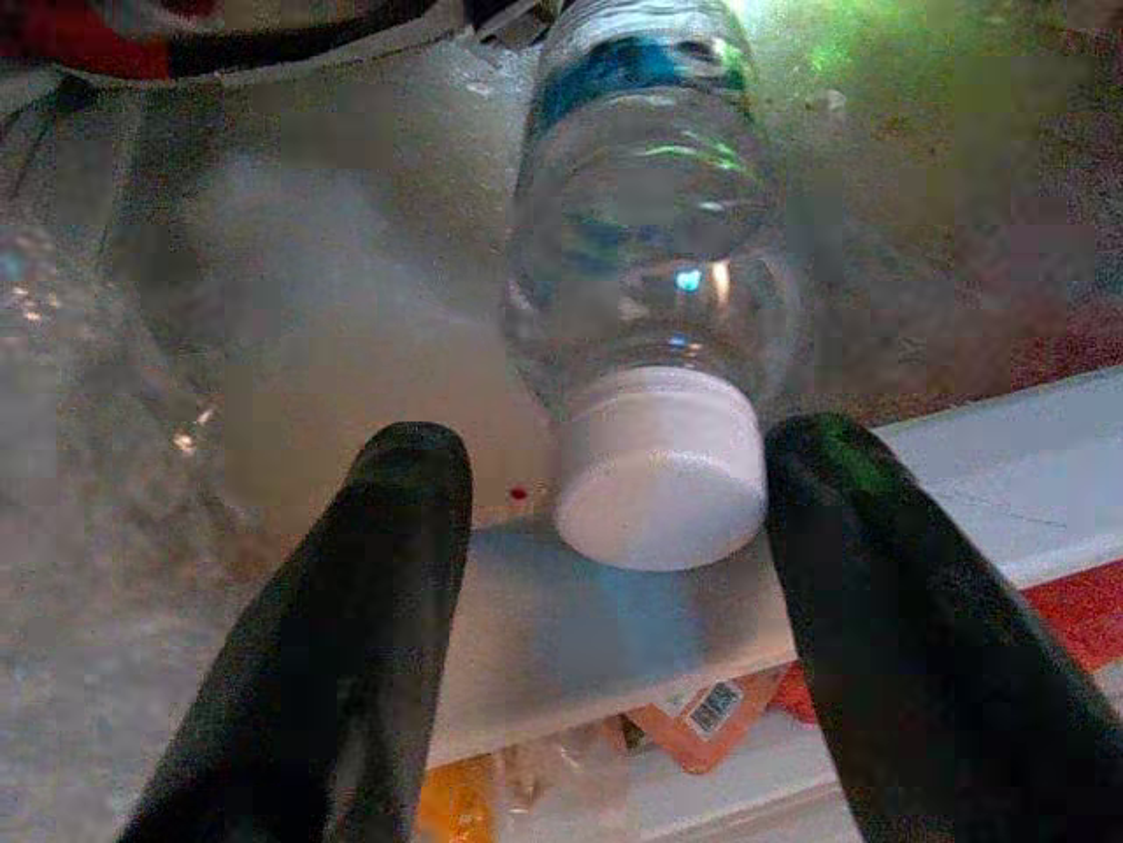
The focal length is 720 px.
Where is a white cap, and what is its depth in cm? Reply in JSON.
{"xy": [657, 473], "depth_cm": 8.7}
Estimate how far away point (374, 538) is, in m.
0.071
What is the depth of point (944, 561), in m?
0.066
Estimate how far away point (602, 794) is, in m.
0.293
